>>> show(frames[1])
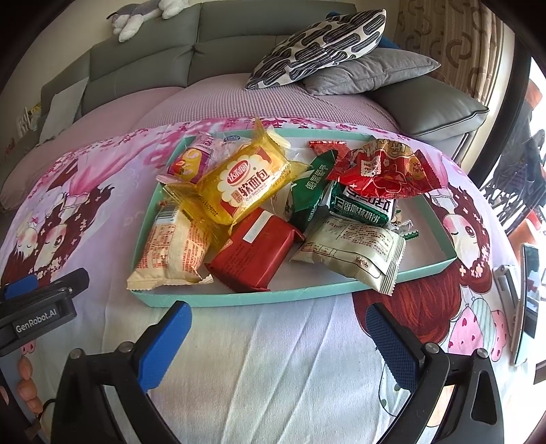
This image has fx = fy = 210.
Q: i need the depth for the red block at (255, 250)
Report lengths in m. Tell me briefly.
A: 0.153 m from the camera.
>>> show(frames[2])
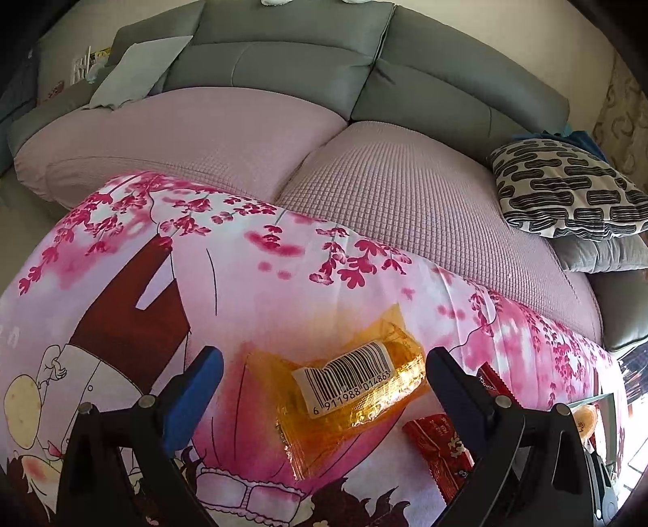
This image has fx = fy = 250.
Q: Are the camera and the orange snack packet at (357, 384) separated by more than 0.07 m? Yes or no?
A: yes
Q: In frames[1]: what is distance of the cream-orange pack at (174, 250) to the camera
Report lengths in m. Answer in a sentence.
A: The depth is 0.133 m.
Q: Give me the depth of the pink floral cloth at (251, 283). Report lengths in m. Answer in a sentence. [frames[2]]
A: Its depth is about 0.173 m.
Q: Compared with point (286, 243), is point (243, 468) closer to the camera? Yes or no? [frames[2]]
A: yes
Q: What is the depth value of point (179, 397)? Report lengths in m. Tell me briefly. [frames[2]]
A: Depth: 0.068 m.
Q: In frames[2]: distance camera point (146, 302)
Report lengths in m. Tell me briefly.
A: Somewhere near 0.137 m.
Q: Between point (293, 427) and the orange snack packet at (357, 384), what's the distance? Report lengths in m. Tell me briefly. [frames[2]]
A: Close to 0.038 m.
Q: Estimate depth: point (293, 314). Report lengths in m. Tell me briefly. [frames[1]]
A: Maybe 0.152 m.
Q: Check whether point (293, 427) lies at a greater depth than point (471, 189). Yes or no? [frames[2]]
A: no
